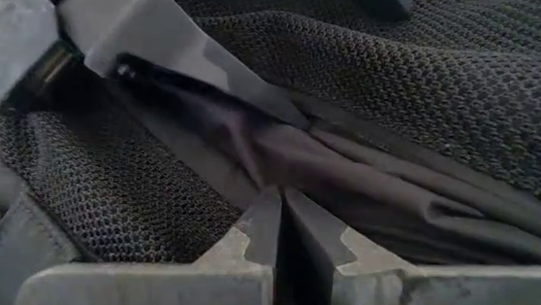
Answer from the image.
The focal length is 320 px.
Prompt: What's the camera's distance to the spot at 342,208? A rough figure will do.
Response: 4 in

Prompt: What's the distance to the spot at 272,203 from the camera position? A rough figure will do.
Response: 4 in

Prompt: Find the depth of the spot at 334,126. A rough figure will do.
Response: 5 in

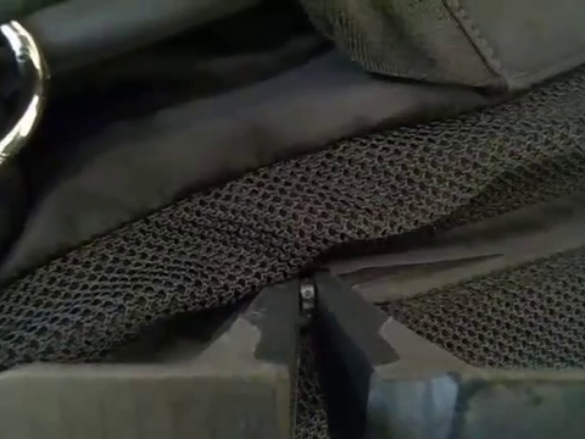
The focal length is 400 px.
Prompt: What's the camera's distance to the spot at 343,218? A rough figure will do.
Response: 4 in

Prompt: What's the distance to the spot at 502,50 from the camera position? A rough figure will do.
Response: 4 in

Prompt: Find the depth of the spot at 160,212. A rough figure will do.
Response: 4 in

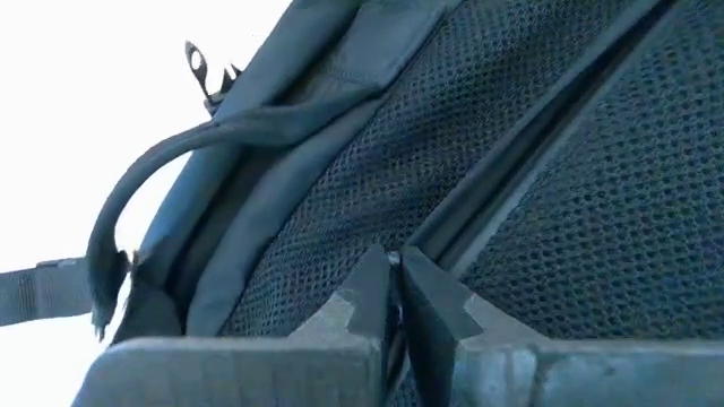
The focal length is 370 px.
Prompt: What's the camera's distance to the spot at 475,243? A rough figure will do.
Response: 5 in

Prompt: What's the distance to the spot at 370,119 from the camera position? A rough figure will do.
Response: 6 in

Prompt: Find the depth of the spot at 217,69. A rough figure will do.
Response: 7 in

